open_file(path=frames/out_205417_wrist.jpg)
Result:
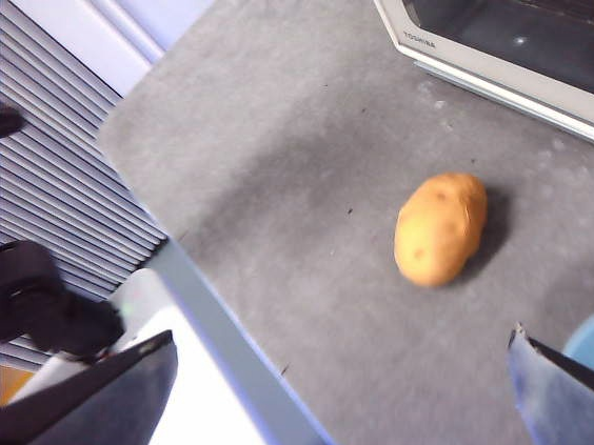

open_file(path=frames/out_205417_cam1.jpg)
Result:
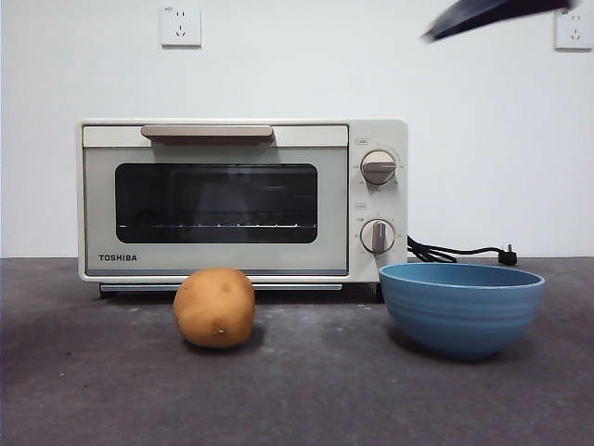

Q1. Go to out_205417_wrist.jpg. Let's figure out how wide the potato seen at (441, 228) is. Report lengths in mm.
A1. 66

